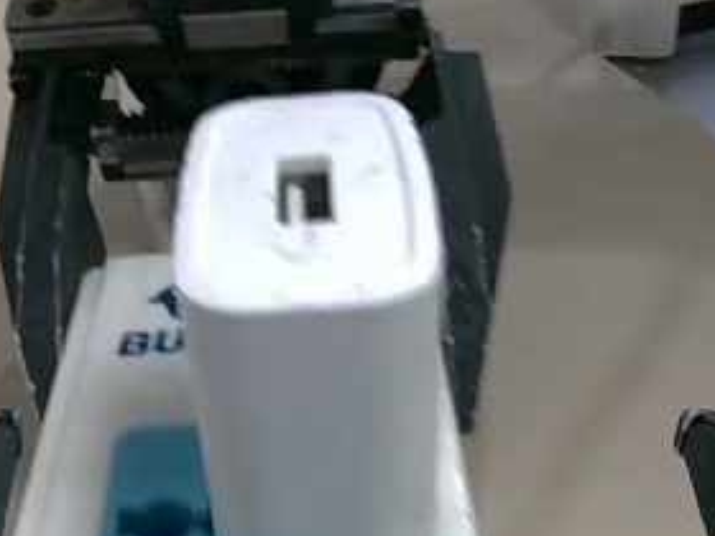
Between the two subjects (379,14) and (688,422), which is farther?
(379,14)

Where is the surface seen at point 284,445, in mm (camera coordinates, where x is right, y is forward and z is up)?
(-7, 94, -17)

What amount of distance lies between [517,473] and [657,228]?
0.286 ft

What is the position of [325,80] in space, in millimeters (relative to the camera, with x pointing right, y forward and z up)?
(-7, 207, 37)

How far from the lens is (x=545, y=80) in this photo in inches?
12.35

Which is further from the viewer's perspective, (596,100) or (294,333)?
(596,100)

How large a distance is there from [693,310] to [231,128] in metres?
0.135

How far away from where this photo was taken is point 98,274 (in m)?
0.174

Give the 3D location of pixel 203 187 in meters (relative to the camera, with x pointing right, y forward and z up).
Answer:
(-0.016, 0.103, 0.008)

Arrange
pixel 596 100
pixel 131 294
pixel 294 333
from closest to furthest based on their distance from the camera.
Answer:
pixel 294 333, pixel 131 294, pixel 596 100

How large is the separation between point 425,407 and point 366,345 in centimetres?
1.0

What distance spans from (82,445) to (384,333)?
67mm

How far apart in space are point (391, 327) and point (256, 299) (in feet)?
0.040

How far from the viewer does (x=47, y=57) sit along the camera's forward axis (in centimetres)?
19.0

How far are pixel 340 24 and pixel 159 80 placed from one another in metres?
0.038

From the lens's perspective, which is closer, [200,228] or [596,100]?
[200,228]

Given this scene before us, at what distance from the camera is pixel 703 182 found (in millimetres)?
260

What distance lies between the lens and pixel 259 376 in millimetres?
91

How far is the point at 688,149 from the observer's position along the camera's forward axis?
0.898 ft

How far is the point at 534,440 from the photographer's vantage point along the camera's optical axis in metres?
0.187

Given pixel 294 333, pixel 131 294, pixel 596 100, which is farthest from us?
pixel 596 100

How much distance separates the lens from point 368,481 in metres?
0.097

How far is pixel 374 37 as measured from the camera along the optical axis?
7.68 inches
